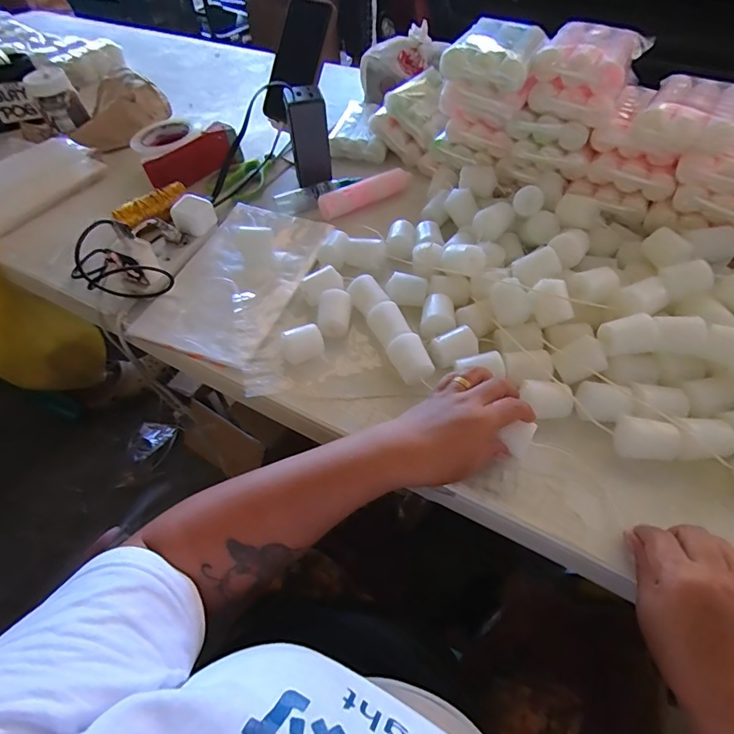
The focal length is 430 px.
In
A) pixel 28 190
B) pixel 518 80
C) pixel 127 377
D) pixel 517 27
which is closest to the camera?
pixel 518 80

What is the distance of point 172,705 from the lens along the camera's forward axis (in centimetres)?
19.8

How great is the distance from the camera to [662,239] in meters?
0.48

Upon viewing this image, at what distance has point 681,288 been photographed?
44.6 centimetres

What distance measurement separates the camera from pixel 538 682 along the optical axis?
1.377 feet

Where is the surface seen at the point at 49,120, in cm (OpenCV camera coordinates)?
(-58.3, -45.2, 79.3)

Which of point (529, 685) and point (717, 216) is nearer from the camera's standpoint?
point (529, 685)

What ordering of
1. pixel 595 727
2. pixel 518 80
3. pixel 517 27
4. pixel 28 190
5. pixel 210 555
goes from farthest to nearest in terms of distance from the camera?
pixel 28 190 > pixel 517 27 > pixel 518 80 > pixel 595 727 > pixel 210 555

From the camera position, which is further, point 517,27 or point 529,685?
point 517,27

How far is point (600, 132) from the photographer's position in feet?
1.77

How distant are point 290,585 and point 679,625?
1.162ft

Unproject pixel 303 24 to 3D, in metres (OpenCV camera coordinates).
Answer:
(-0.099, -0.530, 0.667)

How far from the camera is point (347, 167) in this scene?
71.8 cm

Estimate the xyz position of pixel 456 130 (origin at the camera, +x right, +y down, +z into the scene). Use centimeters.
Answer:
(12.9, -34.2, 62.4)

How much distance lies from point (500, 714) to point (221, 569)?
0.30 metres

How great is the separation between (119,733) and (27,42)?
152.0 cm

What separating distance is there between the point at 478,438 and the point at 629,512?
15.3 cm

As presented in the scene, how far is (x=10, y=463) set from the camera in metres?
1.22

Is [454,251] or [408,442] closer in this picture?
[408,442]

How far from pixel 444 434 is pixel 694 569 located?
179 mm

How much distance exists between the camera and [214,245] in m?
0.58

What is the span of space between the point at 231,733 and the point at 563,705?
0.35m

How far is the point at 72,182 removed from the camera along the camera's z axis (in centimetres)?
71.1
